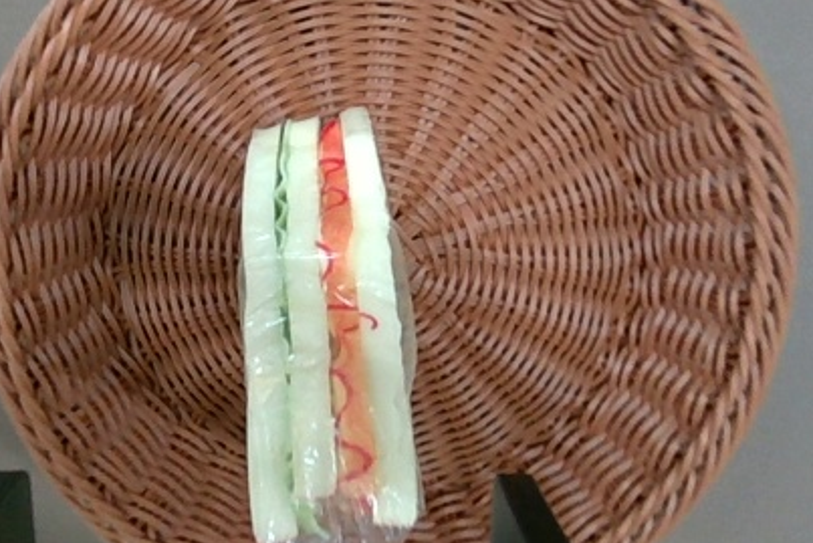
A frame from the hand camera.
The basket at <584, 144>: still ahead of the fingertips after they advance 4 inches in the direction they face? Yes.
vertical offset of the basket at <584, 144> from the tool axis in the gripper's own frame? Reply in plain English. The up/down offset of the basket at <584, 144> from the tool axis, in the gripper frame, is 6.3 centimeters up.
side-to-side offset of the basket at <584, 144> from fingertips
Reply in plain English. The left/right gap between the gripper fingers and the basket at <584, 144> measures 11.3 centimeters to the right.
